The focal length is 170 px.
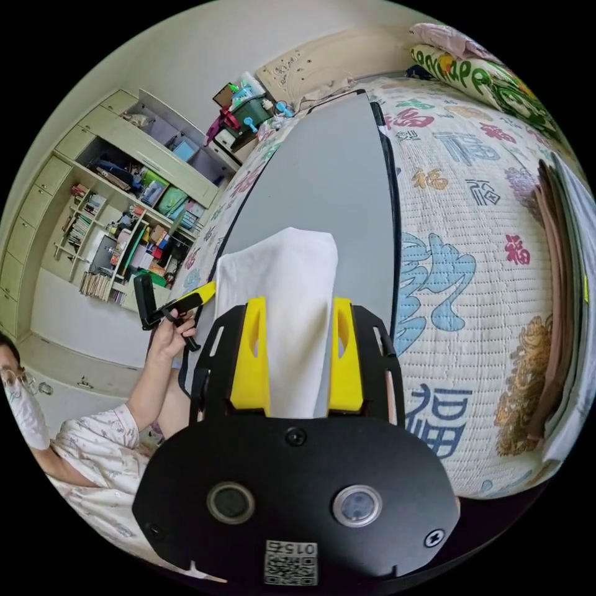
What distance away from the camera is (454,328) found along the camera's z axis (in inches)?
6.63

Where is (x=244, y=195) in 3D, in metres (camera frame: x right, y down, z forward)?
(-0.244, -0.479, 0.673)

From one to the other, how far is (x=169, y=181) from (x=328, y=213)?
287.5 centimetres

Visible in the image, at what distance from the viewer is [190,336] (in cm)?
41.3

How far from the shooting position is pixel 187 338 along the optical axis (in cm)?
40.8

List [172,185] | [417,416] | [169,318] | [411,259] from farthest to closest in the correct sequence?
[172,185]
[169,318]
[411,259]
[417,416]

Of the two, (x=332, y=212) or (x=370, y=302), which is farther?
(x=332, y=212)

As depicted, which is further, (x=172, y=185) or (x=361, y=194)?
(x=172, y=185)

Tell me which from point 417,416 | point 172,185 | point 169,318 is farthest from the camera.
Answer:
point 172,185

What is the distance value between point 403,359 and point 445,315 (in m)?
0.081

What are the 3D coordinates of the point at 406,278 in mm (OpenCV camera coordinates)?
(154, -35, 222)

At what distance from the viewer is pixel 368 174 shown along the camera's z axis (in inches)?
11.52

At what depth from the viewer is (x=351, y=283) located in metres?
0.239

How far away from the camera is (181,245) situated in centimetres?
211.0

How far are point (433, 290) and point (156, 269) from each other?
3156mm

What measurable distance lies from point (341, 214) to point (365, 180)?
10.7 centimetres

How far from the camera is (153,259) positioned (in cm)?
215.3

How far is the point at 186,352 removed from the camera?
1.494 ft

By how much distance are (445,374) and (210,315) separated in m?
0.493

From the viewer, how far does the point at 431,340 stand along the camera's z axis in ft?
0.596

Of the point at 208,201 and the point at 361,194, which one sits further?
the point at 208,201

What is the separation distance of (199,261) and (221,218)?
8.85 inches

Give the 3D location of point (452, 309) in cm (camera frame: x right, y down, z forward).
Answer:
(20.1, 0.8, 17.6)
